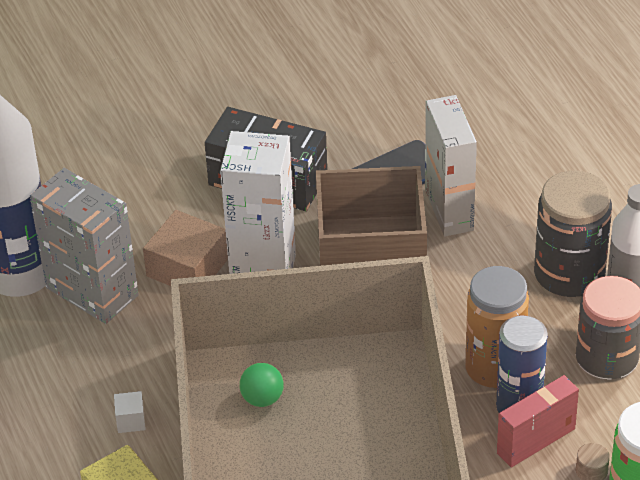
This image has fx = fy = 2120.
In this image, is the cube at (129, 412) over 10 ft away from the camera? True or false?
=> false
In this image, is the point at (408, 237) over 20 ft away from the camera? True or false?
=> false
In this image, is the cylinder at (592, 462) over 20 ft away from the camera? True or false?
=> false
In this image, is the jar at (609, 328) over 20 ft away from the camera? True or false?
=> false
